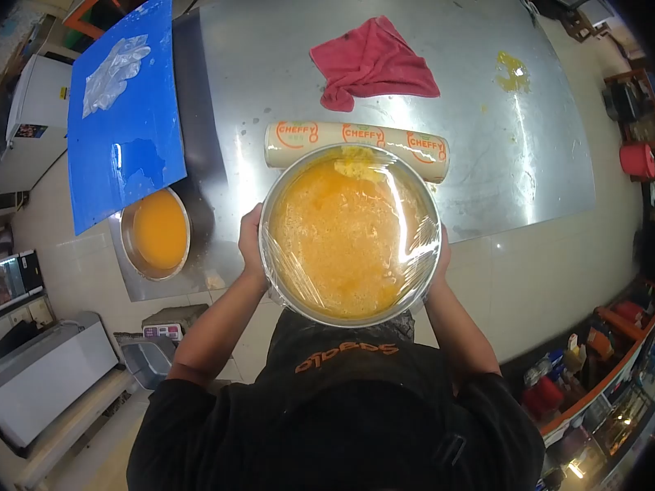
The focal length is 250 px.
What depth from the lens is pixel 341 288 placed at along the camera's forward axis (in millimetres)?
337

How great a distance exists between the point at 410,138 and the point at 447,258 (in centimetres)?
20.7

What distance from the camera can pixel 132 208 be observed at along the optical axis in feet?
1.497

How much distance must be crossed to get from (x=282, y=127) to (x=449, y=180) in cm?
34.7

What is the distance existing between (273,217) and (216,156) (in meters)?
0.267

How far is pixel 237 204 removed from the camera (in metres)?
0.491

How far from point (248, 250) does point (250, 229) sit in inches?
1.06

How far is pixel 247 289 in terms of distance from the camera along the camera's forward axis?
32.9 centimetres

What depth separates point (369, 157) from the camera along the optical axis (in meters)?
0.300

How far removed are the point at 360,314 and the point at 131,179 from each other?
0.507 meters

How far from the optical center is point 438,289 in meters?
0.330

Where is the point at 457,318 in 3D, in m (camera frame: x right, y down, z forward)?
(0.190, 0.105, 0.322)

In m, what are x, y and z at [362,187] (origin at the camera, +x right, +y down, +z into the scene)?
(0.047, -0.078, 0.332)

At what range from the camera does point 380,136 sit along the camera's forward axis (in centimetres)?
38.1

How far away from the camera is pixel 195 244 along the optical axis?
51.4 centimetres

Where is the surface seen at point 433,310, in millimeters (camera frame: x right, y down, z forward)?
(161, 97, 348)

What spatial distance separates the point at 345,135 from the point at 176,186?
15.74 inches

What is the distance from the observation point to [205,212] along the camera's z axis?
49.9cm
